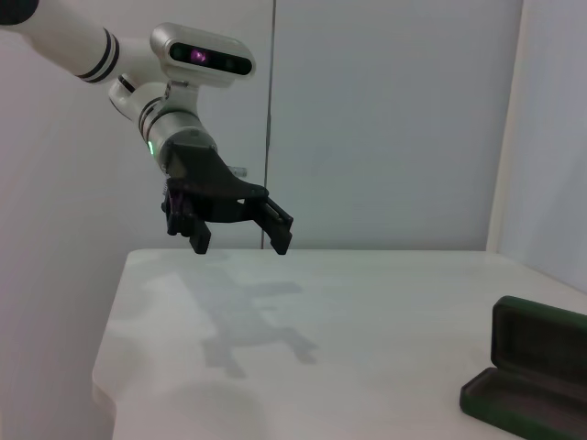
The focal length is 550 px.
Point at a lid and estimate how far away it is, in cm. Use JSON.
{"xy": [537, 338], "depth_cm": 45.9}
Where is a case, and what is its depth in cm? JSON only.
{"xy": [533, 396], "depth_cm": 44.3}
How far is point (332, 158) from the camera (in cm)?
84.8
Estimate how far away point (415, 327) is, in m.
0.597
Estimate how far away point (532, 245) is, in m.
0.832
